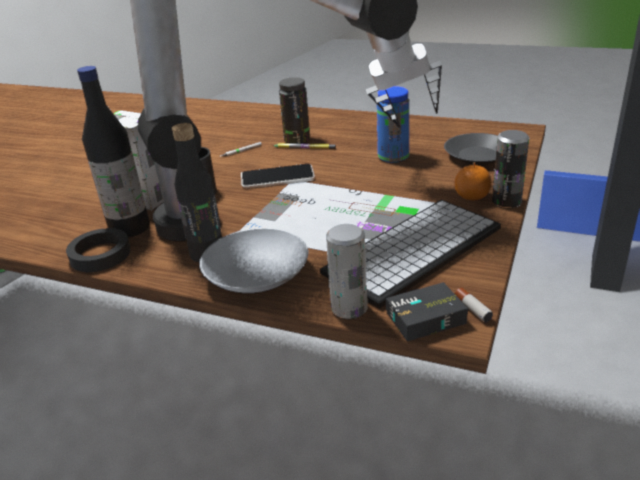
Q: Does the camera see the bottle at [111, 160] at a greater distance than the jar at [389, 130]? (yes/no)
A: No.
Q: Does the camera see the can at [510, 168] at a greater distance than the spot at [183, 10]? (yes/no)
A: No.
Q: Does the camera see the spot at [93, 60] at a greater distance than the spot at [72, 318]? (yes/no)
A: Yes.
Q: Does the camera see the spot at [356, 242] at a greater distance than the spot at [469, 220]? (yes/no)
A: No.
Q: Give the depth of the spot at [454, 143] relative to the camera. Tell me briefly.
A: Somewhere near 1.35 meters.
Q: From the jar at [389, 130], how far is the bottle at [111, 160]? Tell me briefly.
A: Best guess: 0.55 meters.
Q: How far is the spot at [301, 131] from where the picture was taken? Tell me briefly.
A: About 1.42 meters from the camera.
